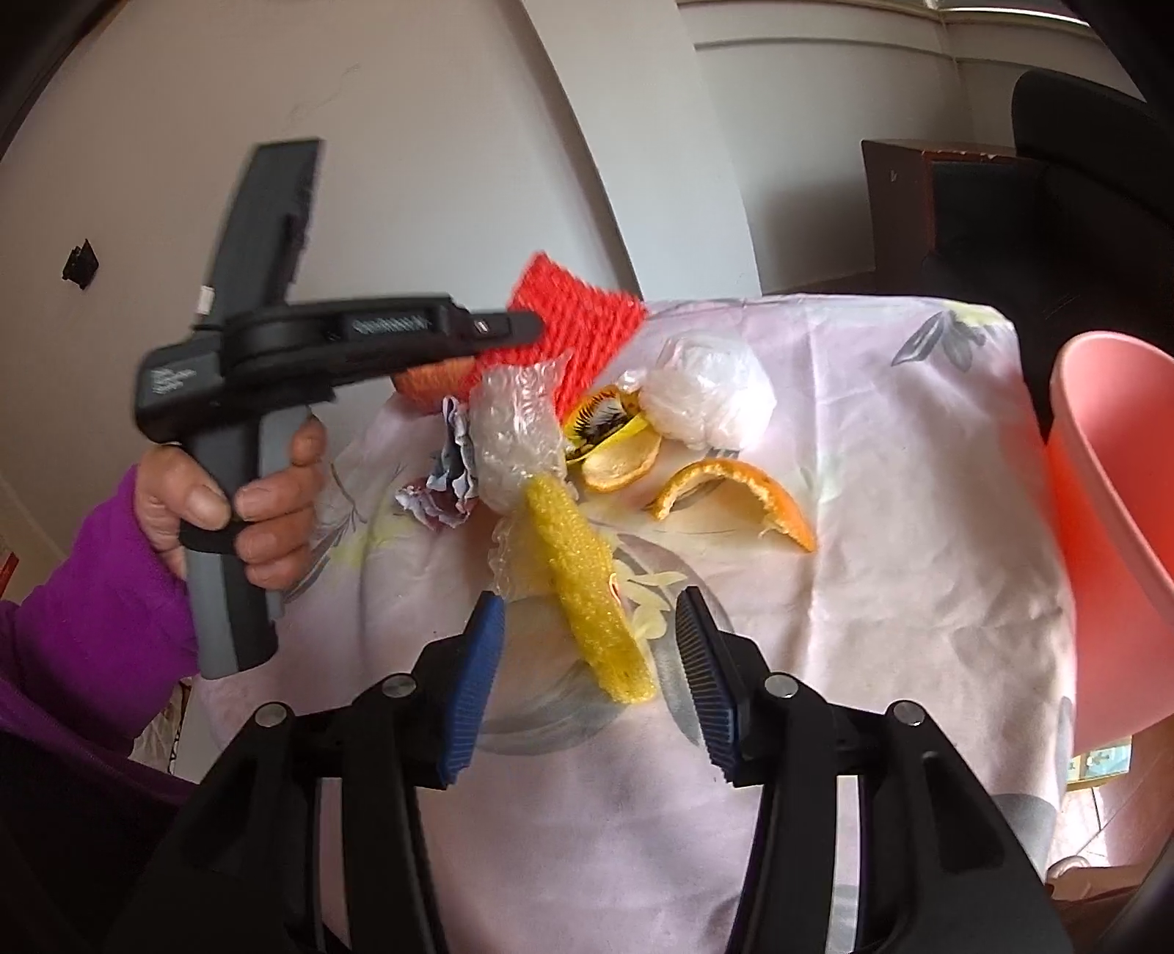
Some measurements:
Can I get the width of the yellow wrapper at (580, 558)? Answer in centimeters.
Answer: 1.8 cm
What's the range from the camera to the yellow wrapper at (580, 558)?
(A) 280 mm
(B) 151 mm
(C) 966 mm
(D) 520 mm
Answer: B
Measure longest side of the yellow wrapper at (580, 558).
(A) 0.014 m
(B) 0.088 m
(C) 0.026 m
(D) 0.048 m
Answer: B
